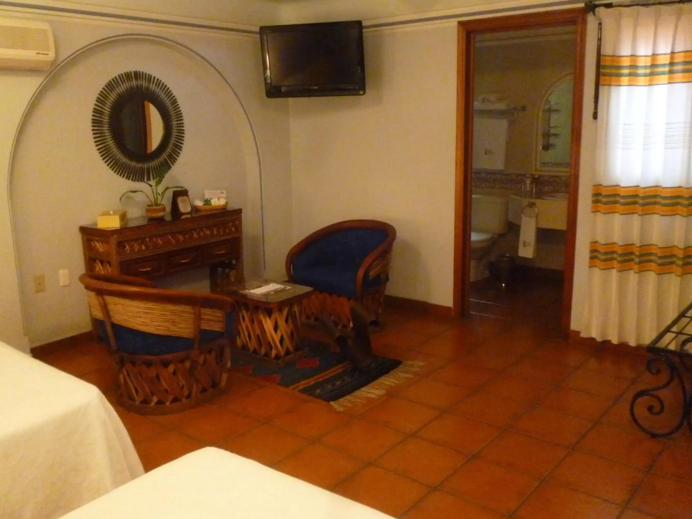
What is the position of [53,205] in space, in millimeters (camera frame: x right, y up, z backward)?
(-1964, 363, -4203)

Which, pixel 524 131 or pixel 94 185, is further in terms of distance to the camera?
pixel 524 131

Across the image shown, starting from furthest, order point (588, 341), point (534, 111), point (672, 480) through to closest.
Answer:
point (534, 111)
point (588, 341)
point (672, 480)

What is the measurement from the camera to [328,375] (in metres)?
3.93

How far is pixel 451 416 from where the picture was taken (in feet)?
11.1

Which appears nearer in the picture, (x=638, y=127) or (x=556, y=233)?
(x=638, y=127)

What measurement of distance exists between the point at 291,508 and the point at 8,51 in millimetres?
3337

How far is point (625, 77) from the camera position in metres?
3.89

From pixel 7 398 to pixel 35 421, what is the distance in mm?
199

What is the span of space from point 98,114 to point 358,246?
2.14 meters

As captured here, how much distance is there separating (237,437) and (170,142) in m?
2.58

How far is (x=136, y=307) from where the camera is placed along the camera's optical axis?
10.5ft

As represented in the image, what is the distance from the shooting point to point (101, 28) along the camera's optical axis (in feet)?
13.8

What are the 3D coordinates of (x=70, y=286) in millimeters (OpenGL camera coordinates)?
(-1919, -190, -4371)

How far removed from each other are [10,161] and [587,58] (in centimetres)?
371

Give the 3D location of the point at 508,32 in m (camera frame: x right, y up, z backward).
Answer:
(1.27, 1.78, -4.91)

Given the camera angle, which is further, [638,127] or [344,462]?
[638,127]

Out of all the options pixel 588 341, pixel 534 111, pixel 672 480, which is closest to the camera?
pixel 672 480

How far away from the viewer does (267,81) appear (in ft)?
16.6

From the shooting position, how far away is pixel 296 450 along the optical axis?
10.0 ft

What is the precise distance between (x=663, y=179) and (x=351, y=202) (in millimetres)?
2488

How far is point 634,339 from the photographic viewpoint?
4121 mm

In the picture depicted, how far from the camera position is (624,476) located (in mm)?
2812
